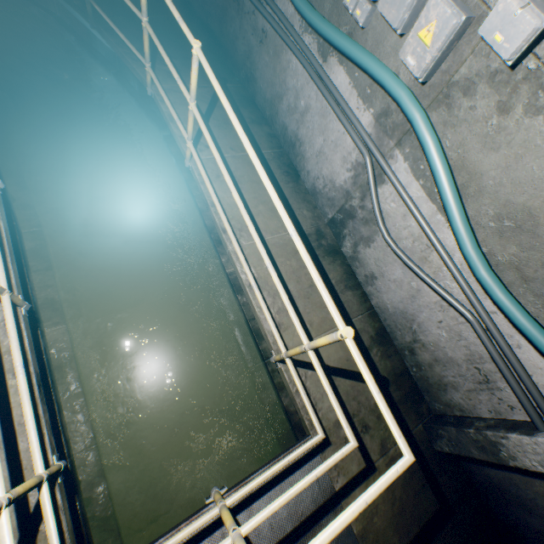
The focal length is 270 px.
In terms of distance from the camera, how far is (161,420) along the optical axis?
298 cm

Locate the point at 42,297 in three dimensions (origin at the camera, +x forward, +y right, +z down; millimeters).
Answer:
(2965, -2497, 273)

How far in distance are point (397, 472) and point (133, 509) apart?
267 centimetres

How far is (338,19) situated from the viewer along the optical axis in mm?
2561

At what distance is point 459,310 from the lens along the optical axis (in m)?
2.27

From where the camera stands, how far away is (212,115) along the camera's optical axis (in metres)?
3.69

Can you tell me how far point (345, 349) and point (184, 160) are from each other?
11.5ft

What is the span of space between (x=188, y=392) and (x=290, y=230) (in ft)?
8.00

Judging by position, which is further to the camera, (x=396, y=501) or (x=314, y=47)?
(x=314, y=47)

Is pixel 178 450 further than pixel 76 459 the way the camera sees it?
Yes

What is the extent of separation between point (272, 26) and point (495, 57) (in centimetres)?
249

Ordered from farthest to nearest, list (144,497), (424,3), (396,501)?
1. (144,497)
2. (396,501)
3. (424,3)

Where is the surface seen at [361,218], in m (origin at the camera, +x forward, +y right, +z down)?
(3.04, 1.00, -0.60)

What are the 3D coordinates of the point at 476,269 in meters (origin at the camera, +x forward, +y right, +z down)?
(2.01, 1.51, -0.02)

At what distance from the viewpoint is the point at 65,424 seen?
258 cm

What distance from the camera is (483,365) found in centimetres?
235

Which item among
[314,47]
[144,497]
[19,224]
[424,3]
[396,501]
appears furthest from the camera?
[19,224]

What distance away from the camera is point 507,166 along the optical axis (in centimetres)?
180

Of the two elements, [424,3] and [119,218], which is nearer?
[424,3]

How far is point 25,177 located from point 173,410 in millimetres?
3498

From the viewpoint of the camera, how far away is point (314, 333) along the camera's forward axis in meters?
2.89

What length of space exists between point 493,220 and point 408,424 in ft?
7.02

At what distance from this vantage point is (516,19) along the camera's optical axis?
4.66ft
